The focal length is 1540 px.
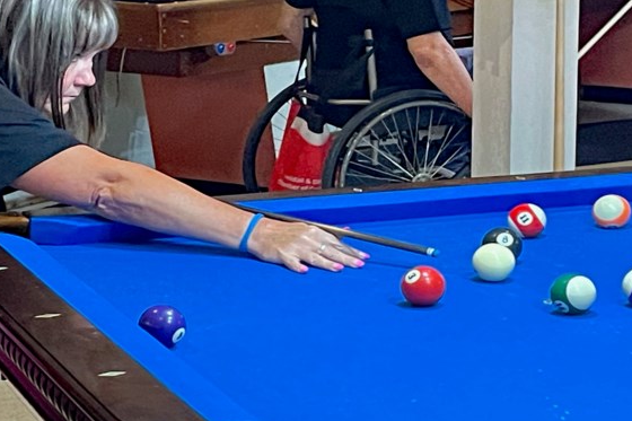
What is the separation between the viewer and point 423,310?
6.61ft

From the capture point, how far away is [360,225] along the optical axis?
2473mm

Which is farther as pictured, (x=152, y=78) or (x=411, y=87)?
(x=152, y=78)

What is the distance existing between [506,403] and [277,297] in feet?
1.60

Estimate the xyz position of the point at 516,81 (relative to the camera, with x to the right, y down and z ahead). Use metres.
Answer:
(0.49, -0.32, 3.83)

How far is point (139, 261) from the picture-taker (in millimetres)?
2234

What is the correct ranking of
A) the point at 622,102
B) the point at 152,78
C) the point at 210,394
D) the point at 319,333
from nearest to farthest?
the point at 210,394 → the point at 319,333 → the point at 152,78 → the point at 622,102

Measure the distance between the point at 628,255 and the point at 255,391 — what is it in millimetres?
832

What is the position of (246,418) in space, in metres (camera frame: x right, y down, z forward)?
(-0.07, 0.20, 1.49)

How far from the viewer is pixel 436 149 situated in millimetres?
4372

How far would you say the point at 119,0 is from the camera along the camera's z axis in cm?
512

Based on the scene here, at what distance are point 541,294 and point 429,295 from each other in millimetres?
178

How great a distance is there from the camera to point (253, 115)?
5.52 meters

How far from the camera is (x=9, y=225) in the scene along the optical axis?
2295 millimetres

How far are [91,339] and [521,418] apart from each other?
0.49m

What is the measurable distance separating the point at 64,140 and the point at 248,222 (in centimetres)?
29

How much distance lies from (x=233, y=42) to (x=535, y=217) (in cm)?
286

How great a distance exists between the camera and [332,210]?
8.05 ft

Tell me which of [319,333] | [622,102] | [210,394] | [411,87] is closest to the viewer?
[210,394]

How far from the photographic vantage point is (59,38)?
2.28 meters

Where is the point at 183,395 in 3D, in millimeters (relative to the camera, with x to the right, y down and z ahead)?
(-136, 189, 1572)

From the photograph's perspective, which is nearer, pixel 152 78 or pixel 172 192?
pixel 172 192

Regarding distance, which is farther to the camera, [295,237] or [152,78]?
[152,78]
